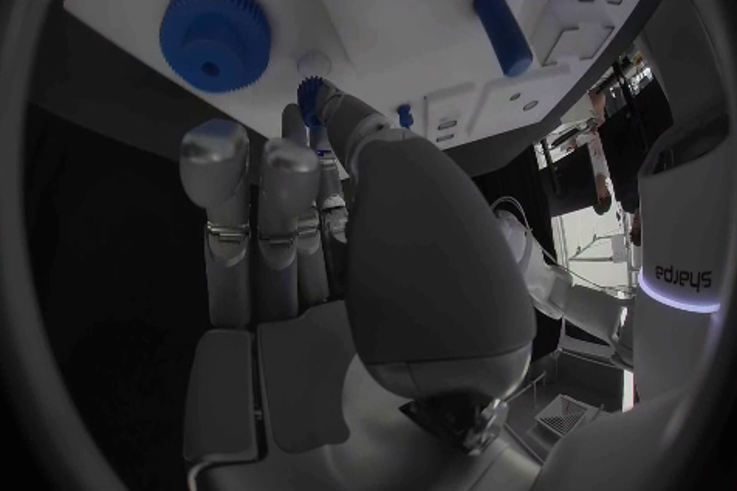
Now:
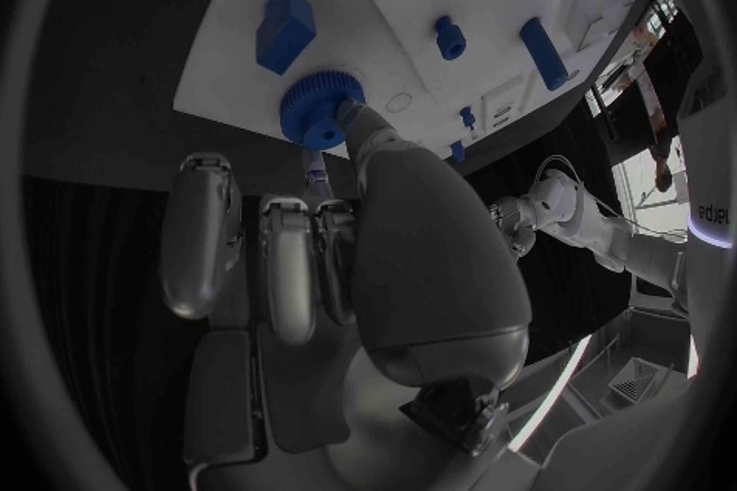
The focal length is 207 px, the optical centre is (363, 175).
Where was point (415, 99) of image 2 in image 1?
[336, 69]
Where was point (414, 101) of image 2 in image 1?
[334, 70]
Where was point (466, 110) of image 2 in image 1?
[405, 109]
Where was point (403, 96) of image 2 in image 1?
[318, 58]
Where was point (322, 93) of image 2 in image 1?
[201, 12]
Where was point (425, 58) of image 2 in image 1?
out of view
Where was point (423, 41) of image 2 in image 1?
out of view
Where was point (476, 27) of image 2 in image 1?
out of view
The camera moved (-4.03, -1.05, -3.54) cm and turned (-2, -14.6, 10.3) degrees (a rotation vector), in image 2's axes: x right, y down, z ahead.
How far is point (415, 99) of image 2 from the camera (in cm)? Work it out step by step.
Same point in image 1: (336, 69)
Lens distortion: too large to triangulate
Estimated depth ≈ 17.3 cm
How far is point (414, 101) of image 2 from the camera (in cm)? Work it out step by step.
Same point in image 1: (334, 70)
Lens distortion: too large to triangulate
Estimated depth ≈ 17.4 cm
